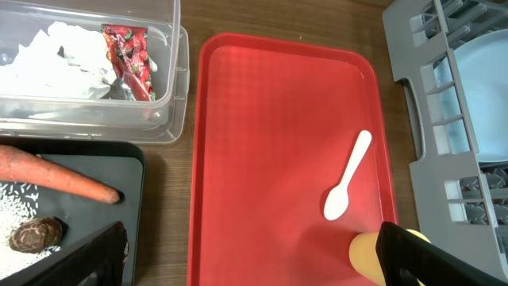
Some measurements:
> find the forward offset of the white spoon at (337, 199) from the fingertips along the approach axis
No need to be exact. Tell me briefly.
0.23m forward.
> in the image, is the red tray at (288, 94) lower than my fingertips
No.
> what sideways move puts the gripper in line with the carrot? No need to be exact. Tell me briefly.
0.25m left or so.
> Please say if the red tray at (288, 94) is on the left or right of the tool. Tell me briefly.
The answer is right.
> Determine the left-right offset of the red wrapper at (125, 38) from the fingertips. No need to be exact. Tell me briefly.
Best guess: 0.17m left.
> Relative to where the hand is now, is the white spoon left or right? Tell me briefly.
Easy: right.
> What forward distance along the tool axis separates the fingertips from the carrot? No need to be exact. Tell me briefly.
About 0.16m along the axis.
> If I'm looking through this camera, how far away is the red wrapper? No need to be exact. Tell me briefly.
0.33m.
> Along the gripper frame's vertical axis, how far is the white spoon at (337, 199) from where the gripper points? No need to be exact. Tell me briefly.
Move the gripper 0.17m down.
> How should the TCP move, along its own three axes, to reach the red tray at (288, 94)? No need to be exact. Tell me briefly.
You'd move 0.05m right, 0.04m down and 0.33m forward.
